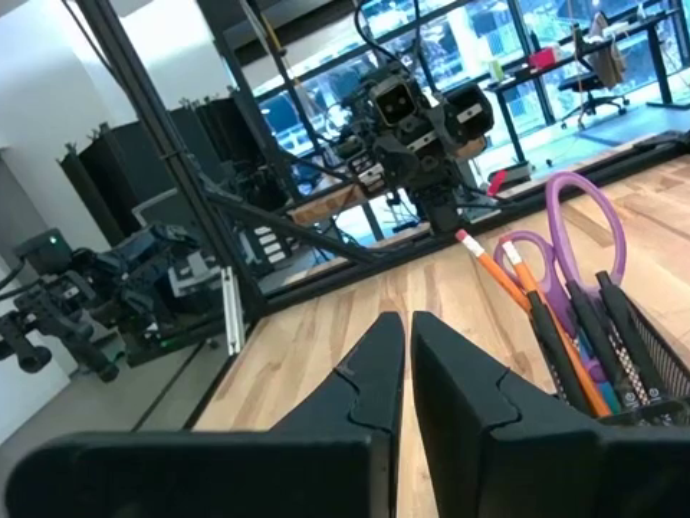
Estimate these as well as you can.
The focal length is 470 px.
For the spot at pixel (380,420) and the spot at pixel (15,207), whose distance to the camera is larger? Use a full sentence.
Measured from the camera, the farther of the spot at pixel (380,420) and the spot at pixel (15,207) is the spot at pixel (15,207).
In terms of distance from the camera, does the spot at pixel (40,56) exceed the spot at pixel (213,124)?
yep
how far away is the spot at pixel (380,420) from the spot at pixel (40,56)
(in cm) Roughly is fine. Use a full sentence.
The distance from the spot at pixel (40,56) to the spot at pixel (380,420) is 494 centimeters.
how far is the spot at pixel (213,124) from the spot at pixel (15,207) in real life
(in cm) Roughly is fine. Use a full sentence.
From the spot at pixel (15,207) to the spot at pixel (213,124) it is 240 centimeters.
At what distance from the camera does the spot at pixel (53,415) appear, in cm? Roughly is fine. Use a full sentence.
From where the picture was taken, the spot at pixel (53,415) is about 368 centimeters away.
What depth would a depth sensor at the camera report for the spot at pixel (577,25), in cm? Roughly is fine. Use a full sentence.
The scene depth at the spot at pixel (577,25) is 398 centimeters.
How far does the camera sit from the spot at pixel (68,166), in cm? Roughly is fine. Use a full sentence.
The estimated depth of the spot at pixel (68,166) from the camera is 370 centimeters.
